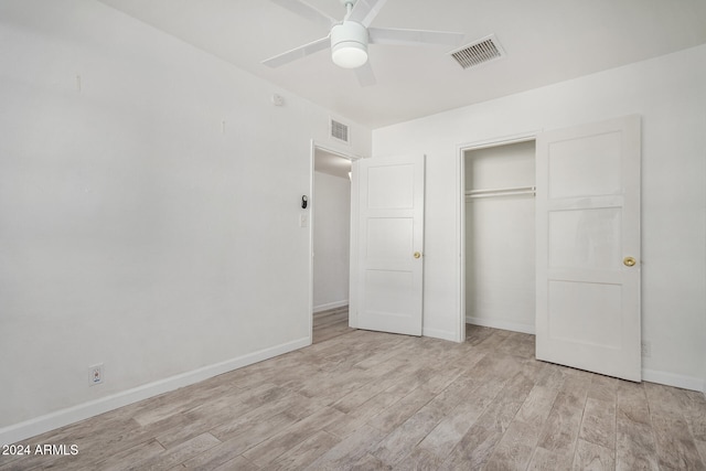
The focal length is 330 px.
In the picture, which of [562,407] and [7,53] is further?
[562,407]

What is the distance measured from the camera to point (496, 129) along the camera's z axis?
350 centimetres

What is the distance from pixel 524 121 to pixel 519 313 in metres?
2.32

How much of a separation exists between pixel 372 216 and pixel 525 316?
2277 mm

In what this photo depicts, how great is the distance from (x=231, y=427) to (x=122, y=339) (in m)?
0.96

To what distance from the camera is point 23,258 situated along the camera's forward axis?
1.85 meters

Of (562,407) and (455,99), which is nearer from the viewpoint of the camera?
(562,407)

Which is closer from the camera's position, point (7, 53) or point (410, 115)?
point (7, 53)

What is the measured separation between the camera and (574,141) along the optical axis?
2945 mm

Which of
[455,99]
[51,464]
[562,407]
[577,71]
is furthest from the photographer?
[455,99]

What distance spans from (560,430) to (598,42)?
9.05 feet

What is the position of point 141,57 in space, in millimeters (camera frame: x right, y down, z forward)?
(-1490, -1253, 2316)

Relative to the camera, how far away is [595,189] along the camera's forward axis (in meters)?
2.83

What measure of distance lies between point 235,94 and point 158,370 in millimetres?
2301

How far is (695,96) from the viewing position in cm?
256

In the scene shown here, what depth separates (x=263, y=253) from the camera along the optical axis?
121 inches

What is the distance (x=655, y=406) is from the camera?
2256mm

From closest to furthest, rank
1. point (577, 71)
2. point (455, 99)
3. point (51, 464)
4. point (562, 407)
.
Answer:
1. point (51, 464)
2. point (562, 407)
3. point (577, 71)
4. point (455, 99)

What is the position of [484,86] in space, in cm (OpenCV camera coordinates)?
(129, -146, 321)

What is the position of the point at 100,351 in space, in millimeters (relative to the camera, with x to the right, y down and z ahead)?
(-1622, 745, 2113)

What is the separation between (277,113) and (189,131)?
934mm

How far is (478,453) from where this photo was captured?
173 centimetres

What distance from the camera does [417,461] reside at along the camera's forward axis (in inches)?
65.7
